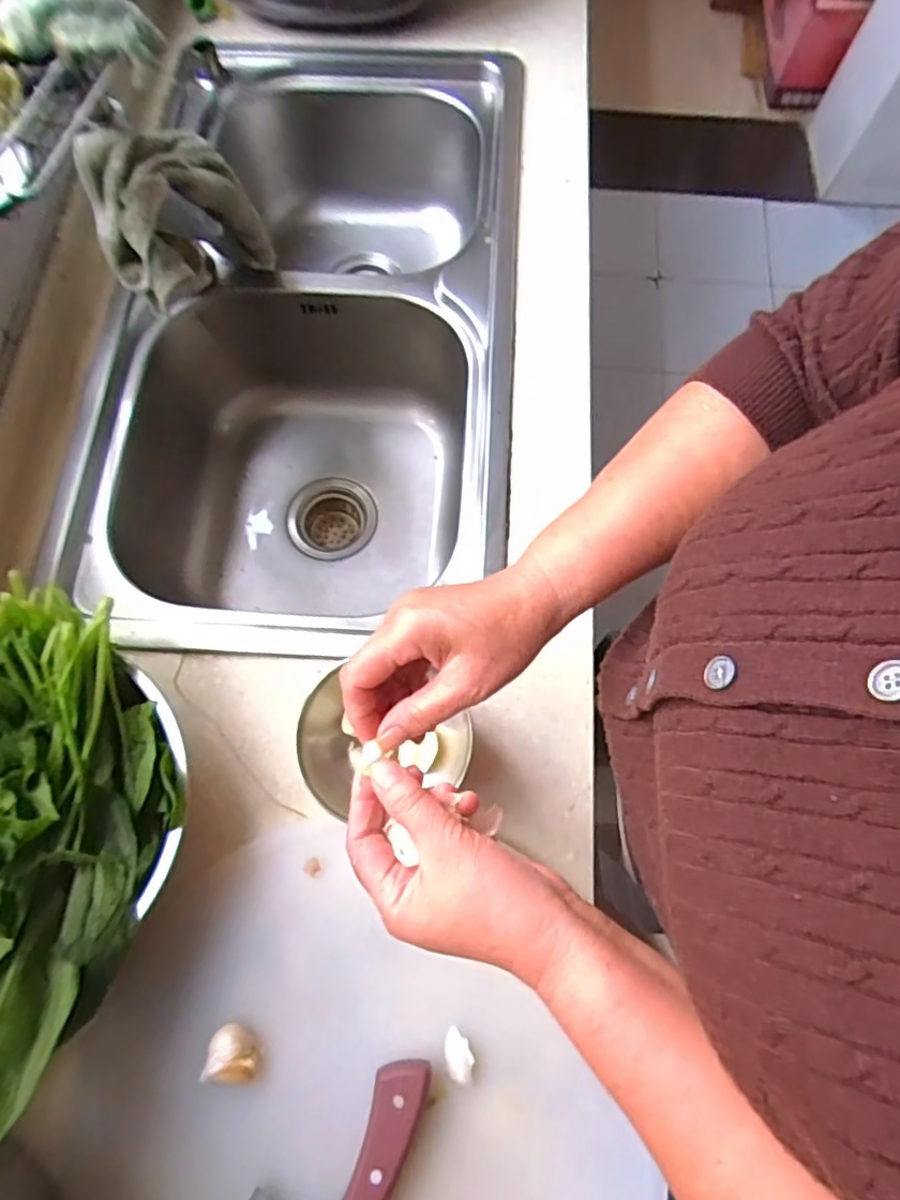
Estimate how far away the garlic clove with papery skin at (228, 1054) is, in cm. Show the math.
Edges: (231, 1022), (231, 1085)
True size ≈ 4.2 cm
Apparent size = 1085 - 1022 = 63 px
Focal length ≈ 620 px
Depth = focal length · true size / apparent size = 620 · 4.2 / 63 = 41.3 cm
